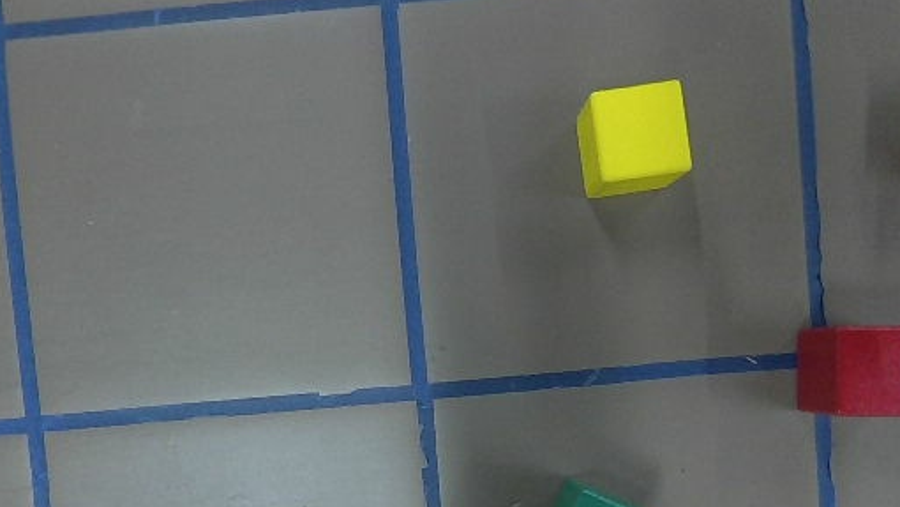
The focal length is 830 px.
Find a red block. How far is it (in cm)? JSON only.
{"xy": [849, 364], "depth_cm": 43.7}
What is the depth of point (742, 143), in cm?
47.1
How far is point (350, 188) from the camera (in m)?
0.478
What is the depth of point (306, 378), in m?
0.489
